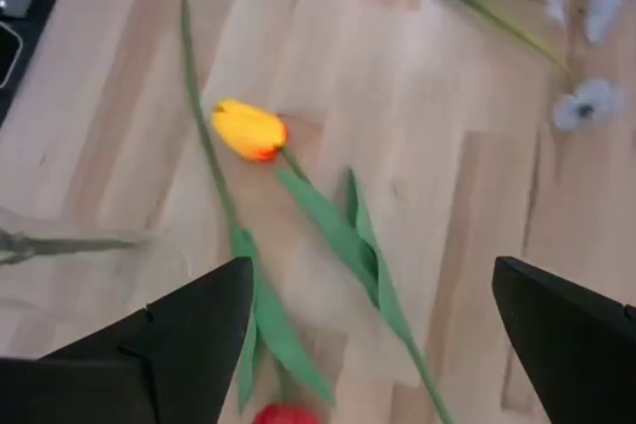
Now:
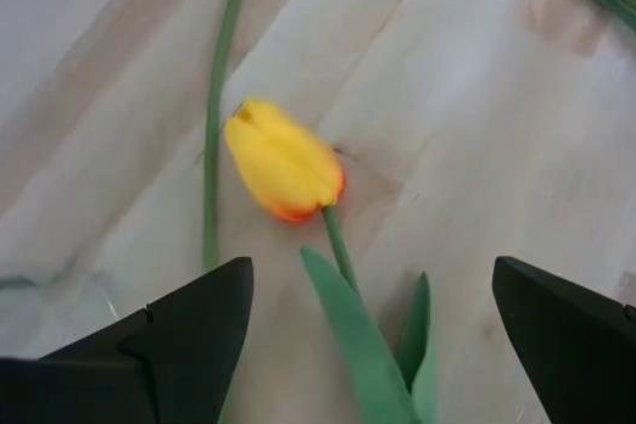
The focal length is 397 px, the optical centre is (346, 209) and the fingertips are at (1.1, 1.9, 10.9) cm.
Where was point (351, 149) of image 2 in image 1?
[288, 112]
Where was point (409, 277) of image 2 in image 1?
[341, 171]
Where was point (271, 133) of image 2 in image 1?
[237, 115]
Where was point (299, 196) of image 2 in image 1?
[264, 145]
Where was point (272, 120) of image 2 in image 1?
[236, 108]
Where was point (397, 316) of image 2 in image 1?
[339, 192]
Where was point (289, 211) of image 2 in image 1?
[261, 154]
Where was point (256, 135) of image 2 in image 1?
[230, 118]
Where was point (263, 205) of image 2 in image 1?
[245, 155]
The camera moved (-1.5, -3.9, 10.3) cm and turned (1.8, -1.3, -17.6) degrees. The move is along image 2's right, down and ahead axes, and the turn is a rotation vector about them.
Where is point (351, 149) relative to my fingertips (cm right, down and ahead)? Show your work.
Same point in image 1: (288, 112)
Lens distortion: small
Without the rotation = (288, 112) rotated by (-1.8, 1.3, 17.6) degrees = (327, 114)
Parallax in y = 114 - 149 = -35 px
Pixels from centre = 114 - 209 = -95 px
Depth = (focal length · move down - pixels from centre · move ahead) / parallax = (397 · (-3.9) - (-95) · 10.3) / (-35) = (-1548.3 - (-978.5)) / (-35) = -569.8 / (-35) = 16.3 cm
Right of the camera = (x - centre x) · depth / focal length = (351 - 346) · 16.3 / 397 = 0.2 cm
Down from the camera = (y - centre y) · depth / focal length = (149 - 209) · 16.3 / 397 = -2.5 cm
From the fingertips = (right, down, depth) - fingertips = (0.2, -2.5, 16.3) - (1.1, 1.9, 10.9) = (-0.9, -4.4, 5.4) cm
Between the fingers? no
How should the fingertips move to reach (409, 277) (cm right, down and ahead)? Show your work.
Same point in image 1: (341, 171)
Lens distortion: small
Without the rotation = (341, 171) rotated by (-1.8, 1.3, 17.6) degrees = (360, 185)
Parallax in y = 185 - 277 = -92 px
Pixels from centre = 185 - 209 = -24 px
Depth = (focal length · move down - pixels from centre · move ahead) / parallax = (397 · (-3.9) - (-24) · 10.3) / (-92) = (-1548.3 - (-247.2)) / (-92) = -1301.1 / (-92) = 14.1 cm
Right of the camera = (x - centre x) · depth / focal length = (409 - 346) · 14.1 / 397 = 2.2 cm
Down from the camera = (y - centre y) · depth / focal length = (277 - 209) · 14.1 / 397 = 2.4 cm
From the fingertips = (right, down, depth) - fingertips = (2.2, 2.4, 14.1) - (1.1, 1.9, 10.9) = (1.1, 0.5, 3.2) cm
Between the fingers? no
